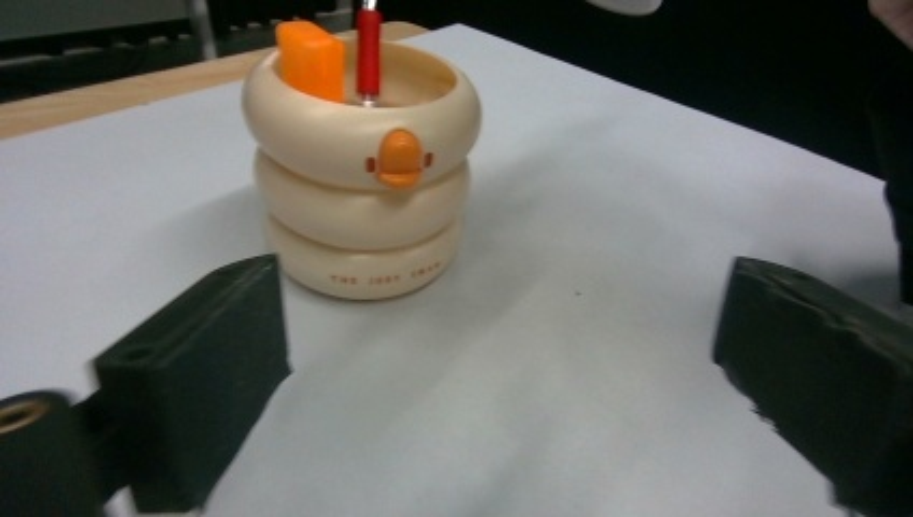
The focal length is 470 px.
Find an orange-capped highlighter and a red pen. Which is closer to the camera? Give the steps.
Orange-capped highlighter: at (313, 48), depth ≈ 17.0 cm
Red pen: at (371, 50), depth ≈ 22.1 cm
Comparison: 17.0 < 22.1
Answer: orange-capped highlighter
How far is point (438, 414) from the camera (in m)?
0.195
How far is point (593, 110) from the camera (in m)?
0.457
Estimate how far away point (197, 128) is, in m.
0.334
